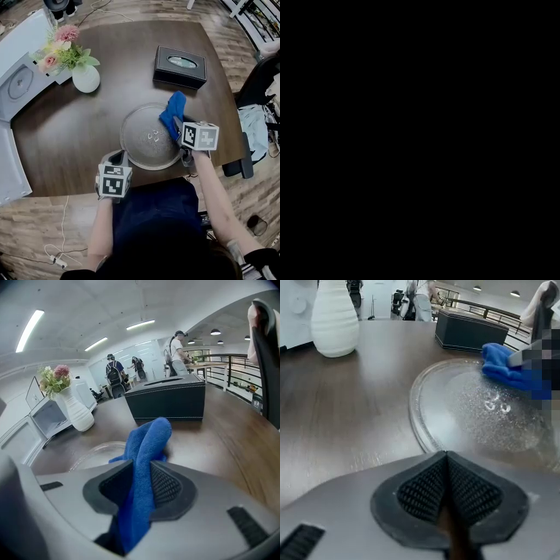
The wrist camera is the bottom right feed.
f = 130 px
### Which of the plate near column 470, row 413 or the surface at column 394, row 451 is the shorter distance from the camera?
The surface at column 394, row 451 is closer to the camera.

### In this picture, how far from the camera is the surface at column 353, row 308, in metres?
About 0.194 metres.

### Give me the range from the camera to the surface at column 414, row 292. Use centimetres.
That's 140.1 centimetres.

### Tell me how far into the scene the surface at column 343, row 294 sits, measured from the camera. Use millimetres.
159 millimetres or so.

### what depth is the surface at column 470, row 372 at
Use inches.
It's roughly 8.9 inches from the lens.

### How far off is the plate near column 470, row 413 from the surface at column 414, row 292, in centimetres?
Best guess: 227.8 centimetres.

